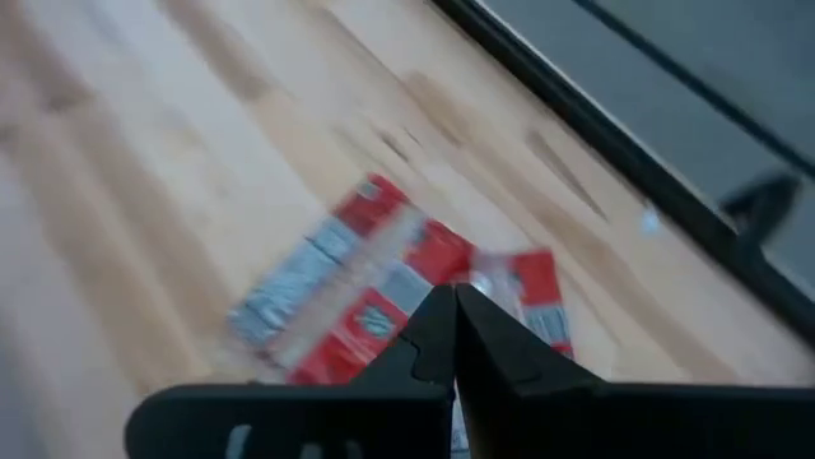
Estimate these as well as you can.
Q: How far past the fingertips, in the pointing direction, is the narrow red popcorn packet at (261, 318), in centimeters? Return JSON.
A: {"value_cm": 16.2}
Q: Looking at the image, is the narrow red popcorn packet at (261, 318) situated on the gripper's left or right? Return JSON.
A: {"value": "left"}
